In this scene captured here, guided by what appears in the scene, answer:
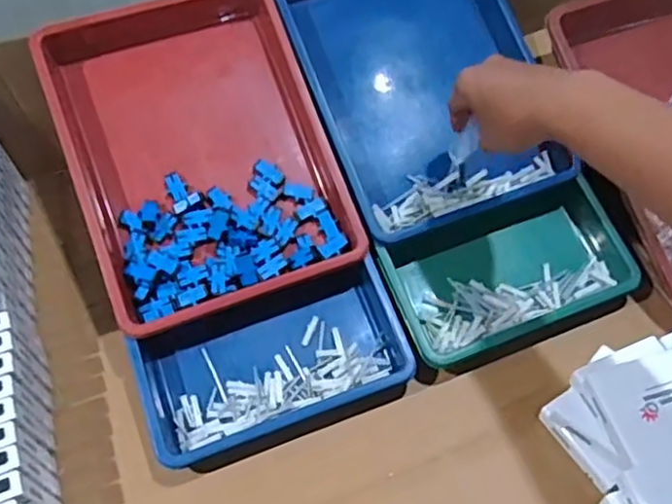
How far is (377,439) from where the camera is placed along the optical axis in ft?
1.948

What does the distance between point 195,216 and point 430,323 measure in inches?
9.79

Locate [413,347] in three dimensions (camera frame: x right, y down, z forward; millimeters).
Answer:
(72, 88, 601)

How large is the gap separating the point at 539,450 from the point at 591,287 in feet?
0.595

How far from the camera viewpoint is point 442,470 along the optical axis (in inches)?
22.77

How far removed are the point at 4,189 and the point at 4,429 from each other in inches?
10.93

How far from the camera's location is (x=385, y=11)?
72.2 cm

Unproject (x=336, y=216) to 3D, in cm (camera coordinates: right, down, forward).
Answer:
(0.2, -3.5, 64.8)

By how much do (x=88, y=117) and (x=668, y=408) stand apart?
58.8 cm

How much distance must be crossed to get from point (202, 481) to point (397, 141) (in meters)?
0.379

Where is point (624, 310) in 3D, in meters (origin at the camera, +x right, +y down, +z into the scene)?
(0.292, 0.060, 0.648)

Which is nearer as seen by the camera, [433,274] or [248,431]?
[248,431]

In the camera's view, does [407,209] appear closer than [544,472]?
No

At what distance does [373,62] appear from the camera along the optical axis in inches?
27.58

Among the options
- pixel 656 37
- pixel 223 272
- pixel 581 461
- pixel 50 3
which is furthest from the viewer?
pixel 50 3

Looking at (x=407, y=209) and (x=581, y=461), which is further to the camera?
(x=407, y=209)

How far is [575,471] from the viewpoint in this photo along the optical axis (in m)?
0.556

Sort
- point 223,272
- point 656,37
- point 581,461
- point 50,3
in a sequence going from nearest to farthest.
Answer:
point 581,461 < point 223,272 < point 656,37 < point 50,3

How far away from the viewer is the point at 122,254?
62.1cm

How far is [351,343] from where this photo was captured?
0.622 meters

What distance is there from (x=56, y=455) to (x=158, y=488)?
0.100 meters

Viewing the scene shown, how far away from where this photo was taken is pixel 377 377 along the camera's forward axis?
1.988ft

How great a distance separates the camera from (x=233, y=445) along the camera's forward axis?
1.913 feet
